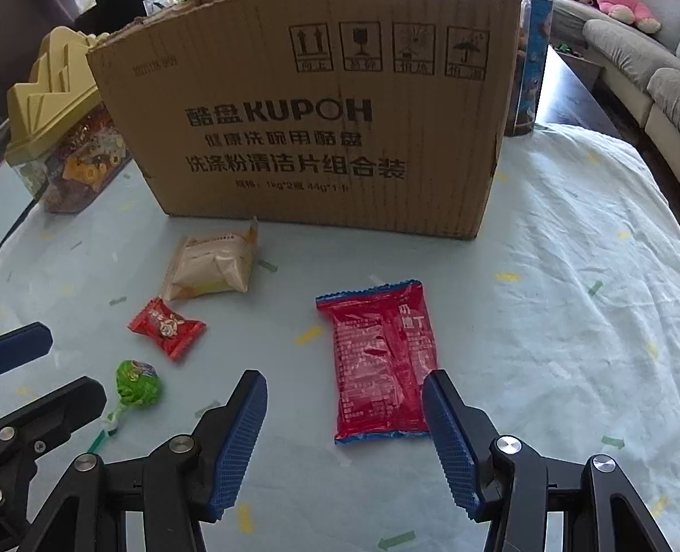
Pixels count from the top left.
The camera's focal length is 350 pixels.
(1) is the red packet at pixel <382, 366> closer than 8 centimetres to the camera
Answer yes or no.
Solution: No.
(2) Find the distance between the surface at <388, 99> and the camera. Round it.
Solution: 14 centimetres.
(3) Give me the depth of the surface at <88, 229>. Round it.
Solution: 26 centimetres.
